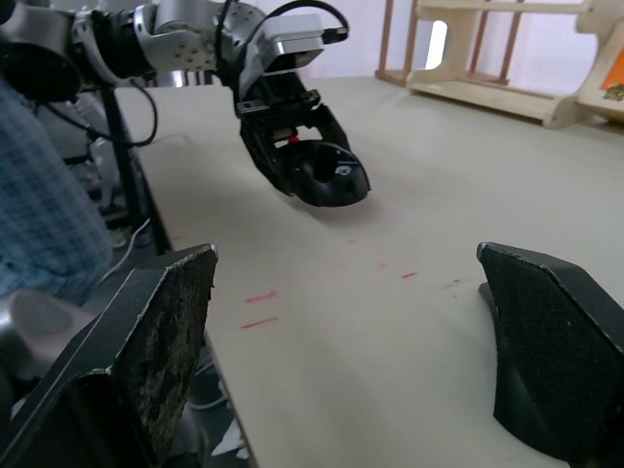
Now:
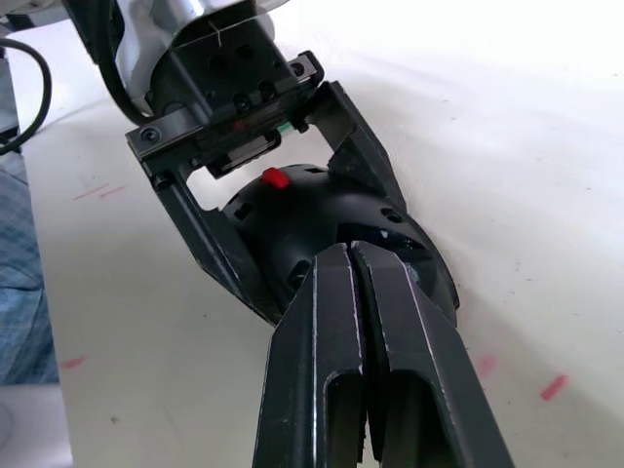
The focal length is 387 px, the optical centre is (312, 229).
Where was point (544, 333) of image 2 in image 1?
[413, 263]
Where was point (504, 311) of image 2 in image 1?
[398, 253]
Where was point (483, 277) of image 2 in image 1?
[392, 241]
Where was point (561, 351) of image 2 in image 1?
[418, 268]
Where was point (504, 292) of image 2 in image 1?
[401, 247]
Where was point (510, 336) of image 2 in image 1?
[397, 261]
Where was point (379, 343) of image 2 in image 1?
[335, 178]
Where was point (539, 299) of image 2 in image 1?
[416, 252]
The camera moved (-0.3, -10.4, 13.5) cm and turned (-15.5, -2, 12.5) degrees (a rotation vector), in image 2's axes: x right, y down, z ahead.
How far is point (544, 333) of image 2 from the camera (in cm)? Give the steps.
Same point in image 1: (413, 263)
Lens distortion: small
Without the rotation = (413, 263) rotated by (15.5, 2, -12.5) degrees = (423, 133)
Disparity in y = 133 − 333 = -200 px
Pixels from centre = 133 − 229 = -96 px
Depth = (focal length × move down − pixels from centre × move ahead) ÷ disparity = (387 × (-10.4) − (-96) × 13.5) ÷ (-200) = (-4024.8 − (-1296)) ÷ (-200) = -2728.8 ÷ (-200) = 13.6 cm
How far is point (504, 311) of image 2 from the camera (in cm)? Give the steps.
Same point in image 1: (398, 253)
Lens distortion: small
Without the rotation = (398, 253) rotated by (15.5, 2, -12.5) degrees = (406, 126)
Disparity in y = 126 − 311 = -185 px
Pixels from centre = 126 − 229 = -103 px
Depth = (focal length × move down − pixels from centre × move ahead) ÷ disparity = (387 × (-10.4) − (-103) × 13.5) ÷ (-185) = (-4024.8 − (-1390.5)) ÷ (-185) = -2634.3 ÷ (-185) = 14.2 cm
